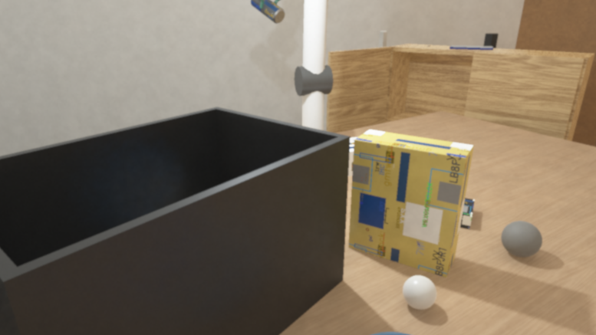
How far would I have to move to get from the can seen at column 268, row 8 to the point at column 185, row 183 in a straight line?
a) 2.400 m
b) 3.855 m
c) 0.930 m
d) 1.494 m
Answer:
c
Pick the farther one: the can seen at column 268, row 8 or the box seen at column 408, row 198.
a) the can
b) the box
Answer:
a
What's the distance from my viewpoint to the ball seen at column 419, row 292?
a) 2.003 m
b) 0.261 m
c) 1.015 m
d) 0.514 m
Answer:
d
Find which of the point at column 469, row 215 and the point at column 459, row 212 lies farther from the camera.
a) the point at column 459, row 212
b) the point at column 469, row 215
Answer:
b
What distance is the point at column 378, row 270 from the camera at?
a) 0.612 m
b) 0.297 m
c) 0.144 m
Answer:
a
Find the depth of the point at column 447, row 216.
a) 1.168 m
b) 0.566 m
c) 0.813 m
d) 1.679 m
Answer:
b
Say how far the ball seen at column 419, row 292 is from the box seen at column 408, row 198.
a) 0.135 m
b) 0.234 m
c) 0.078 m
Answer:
a
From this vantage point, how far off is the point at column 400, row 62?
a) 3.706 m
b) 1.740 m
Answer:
b
